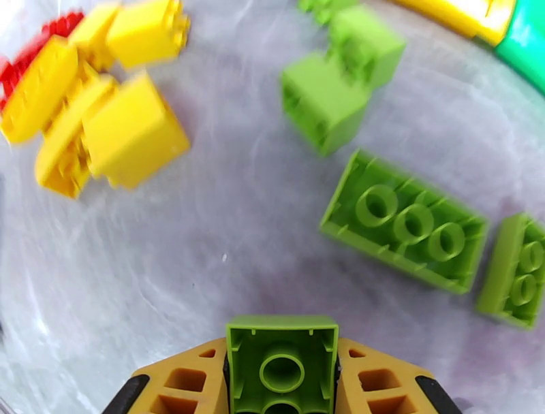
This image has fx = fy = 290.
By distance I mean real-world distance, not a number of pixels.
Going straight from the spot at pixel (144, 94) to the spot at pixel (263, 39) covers 3.1 inches.
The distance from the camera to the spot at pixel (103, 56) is 5.4 inches.
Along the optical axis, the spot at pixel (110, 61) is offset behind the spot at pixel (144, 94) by 1.6 inches.
